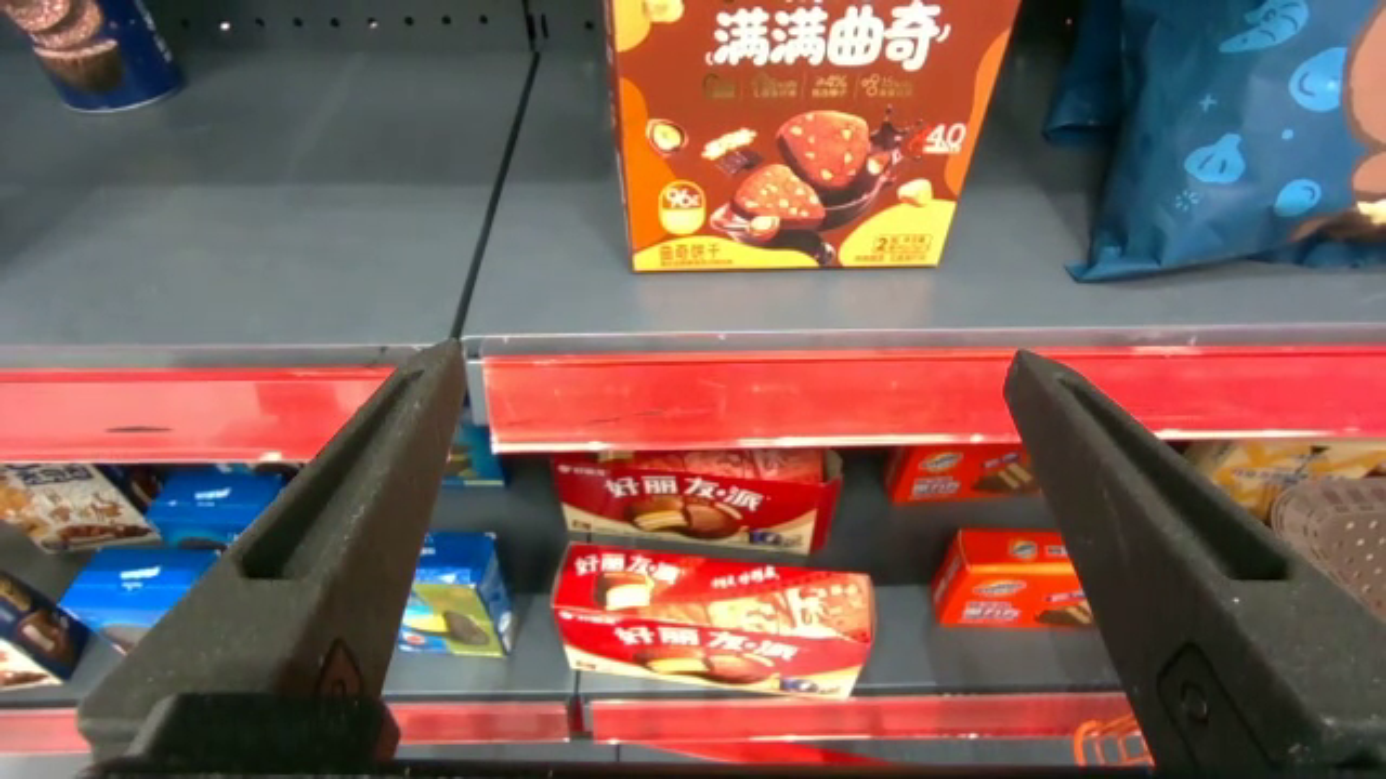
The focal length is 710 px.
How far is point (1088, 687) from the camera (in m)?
0.570
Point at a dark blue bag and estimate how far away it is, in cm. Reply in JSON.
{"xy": [1248, 165], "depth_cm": 26.3}
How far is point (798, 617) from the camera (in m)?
0.510
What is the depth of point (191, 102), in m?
0.440
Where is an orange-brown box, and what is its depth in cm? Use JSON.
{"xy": [802, 104], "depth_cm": 25.4}
